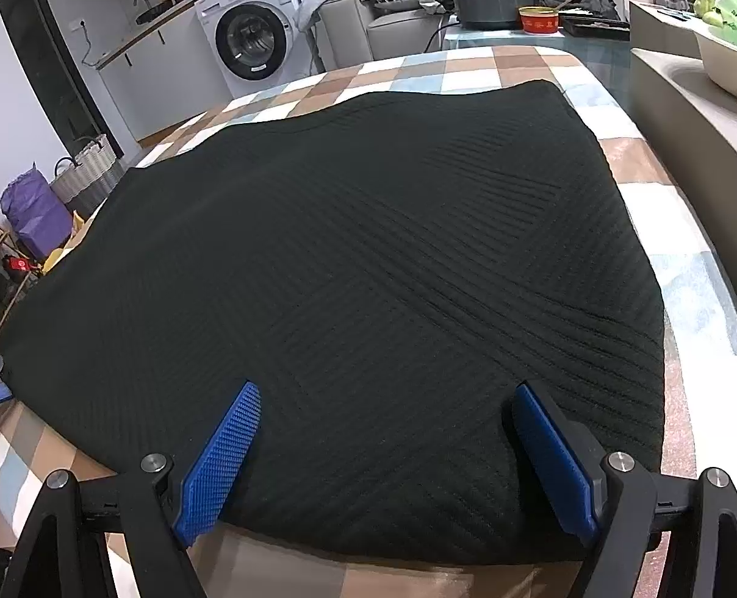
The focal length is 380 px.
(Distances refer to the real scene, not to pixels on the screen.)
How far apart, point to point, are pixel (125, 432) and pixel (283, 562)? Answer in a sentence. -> That's roughly 0.104 m.
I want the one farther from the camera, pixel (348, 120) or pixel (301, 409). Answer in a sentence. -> Pixel (348, 120) is deeper.
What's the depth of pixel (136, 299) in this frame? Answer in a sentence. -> It's 0.228 m away.
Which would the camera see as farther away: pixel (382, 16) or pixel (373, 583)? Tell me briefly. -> Probably pixel (382, 16).
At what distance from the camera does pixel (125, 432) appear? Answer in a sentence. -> The depth is 0.153 m.
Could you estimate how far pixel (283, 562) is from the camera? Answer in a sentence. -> Pixel (283, 562) sits about 0.117 m away.
